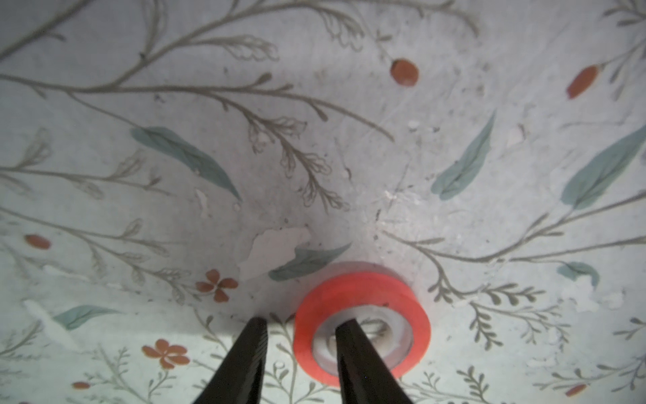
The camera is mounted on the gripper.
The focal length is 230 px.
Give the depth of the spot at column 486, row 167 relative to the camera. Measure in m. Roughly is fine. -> 0.07
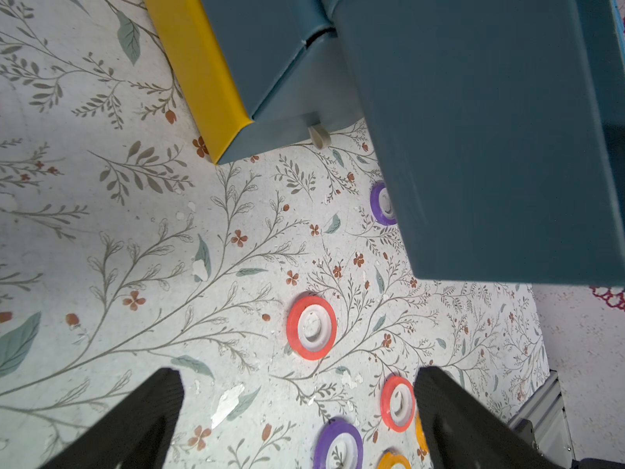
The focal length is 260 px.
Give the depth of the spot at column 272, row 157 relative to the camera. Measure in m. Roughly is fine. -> 0.26
